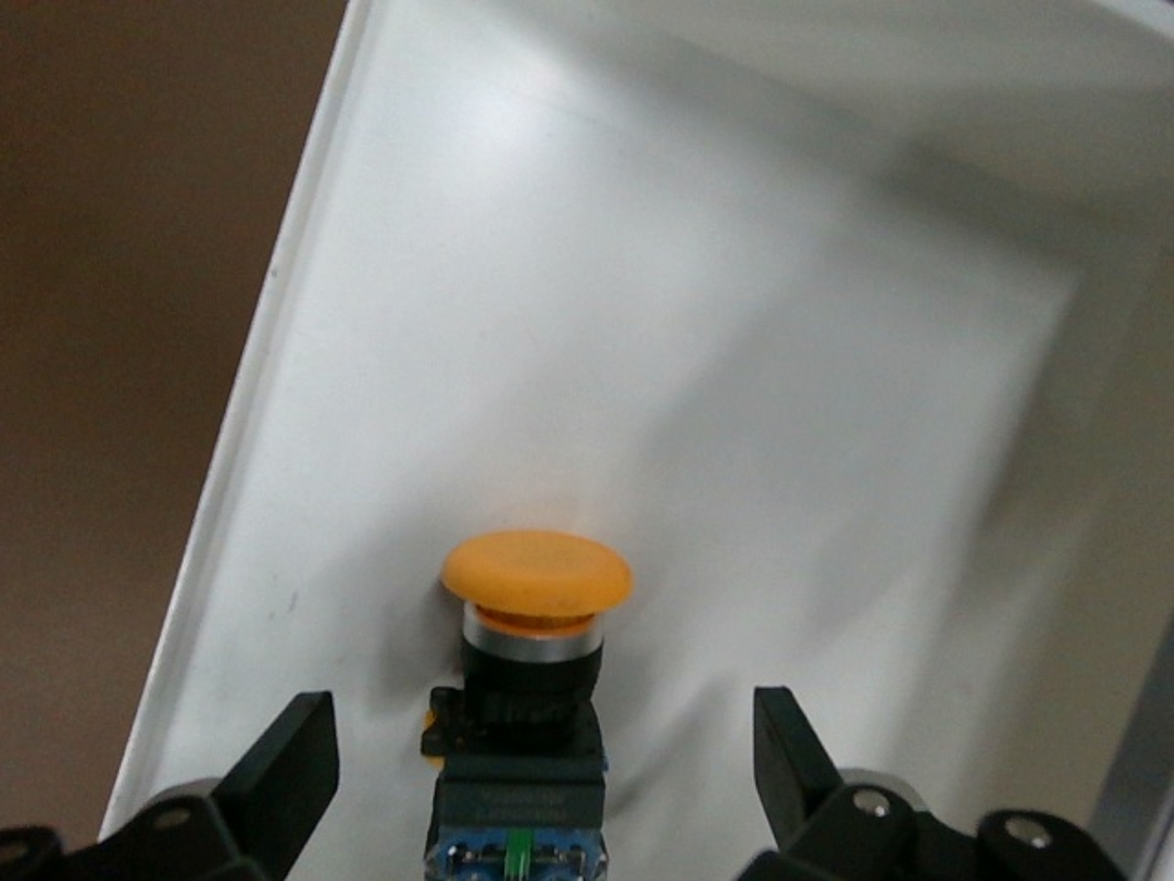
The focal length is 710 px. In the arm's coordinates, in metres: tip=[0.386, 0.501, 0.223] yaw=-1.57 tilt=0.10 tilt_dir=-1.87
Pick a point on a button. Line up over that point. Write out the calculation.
Button: pixel (534, 634)
Spot straight below the gripper: (544, 701)
Gap right in the picture ≈ -0.002 m
Gap up in the picture ≈ 0.028 m
Picture right, in the arm's axes = (cos(yaw), sin(yaw)) = (cos(-1.57), sin(-1.57)) = (0.001, -1.000)
Picture up, in the arm's axes = (-sin(yaw), cos(yaw)) = (1.000, 0.001)
Move = gap right × picture right + gap up × picture up = -0.002 × (0.001, -1.000) + 0.028 × (1.000, 0.001) = (0.028, 0.002) m
New position = tip + move = (0.386, 0.501) + (0.028, 0.002) = (0.414, 0.503) m
Length of the move = √(0.028² + 0.002²) = 0.028 m
Lined up already (within 0.02 m)? 0.028 ≥ 0.02, so no
